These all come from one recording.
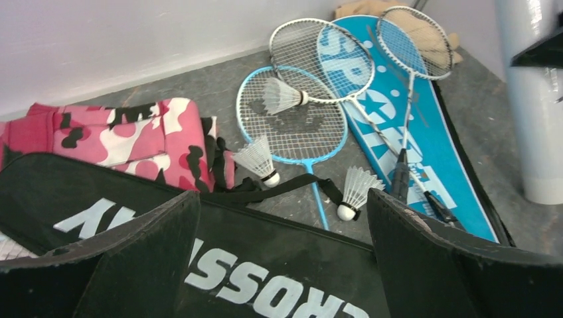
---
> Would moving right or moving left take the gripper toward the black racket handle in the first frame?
right
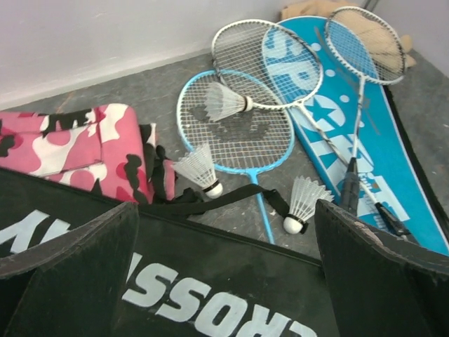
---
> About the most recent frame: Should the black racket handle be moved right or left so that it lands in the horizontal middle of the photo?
left
